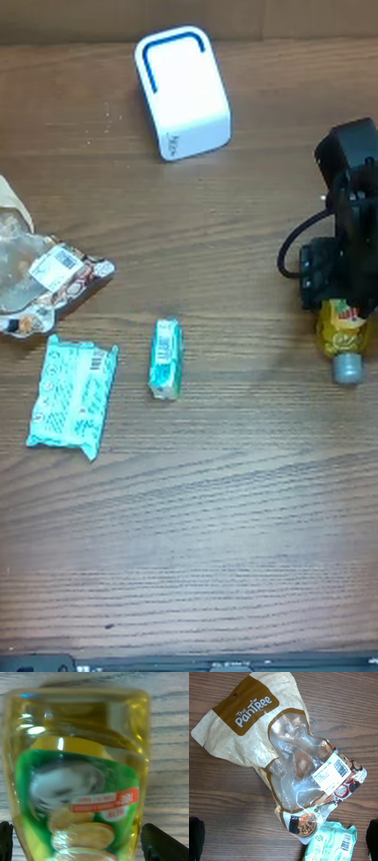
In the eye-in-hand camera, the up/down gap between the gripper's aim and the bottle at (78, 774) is 38 millimeters up.
